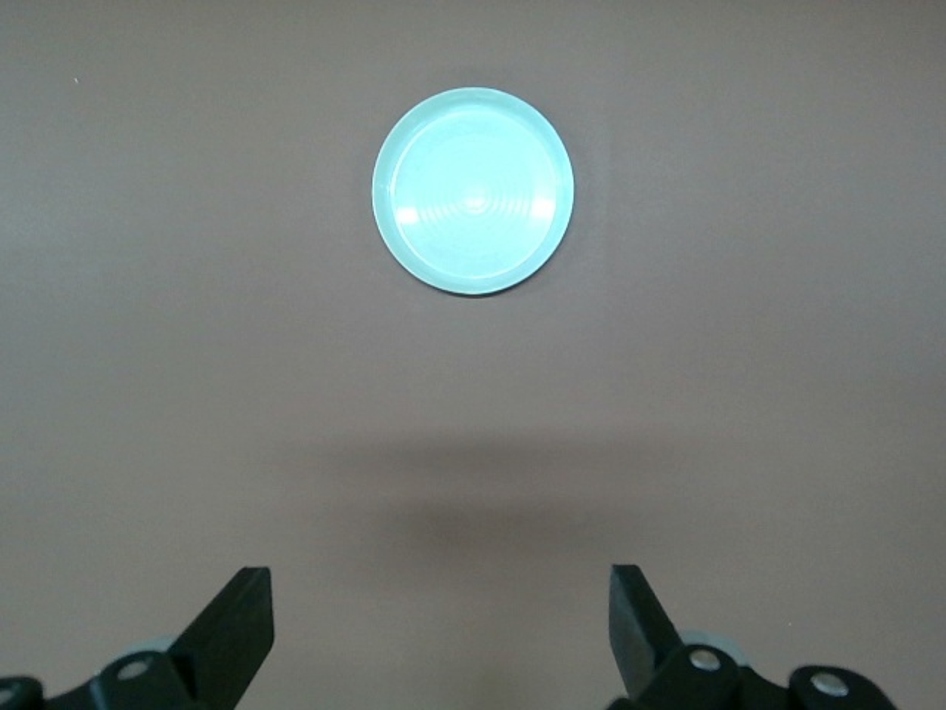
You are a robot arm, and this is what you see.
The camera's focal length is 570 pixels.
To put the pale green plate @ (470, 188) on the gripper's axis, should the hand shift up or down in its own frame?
up
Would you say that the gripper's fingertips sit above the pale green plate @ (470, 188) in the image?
no
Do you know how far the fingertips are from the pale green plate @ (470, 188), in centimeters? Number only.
43.3
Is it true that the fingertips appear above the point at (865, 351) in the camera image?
no
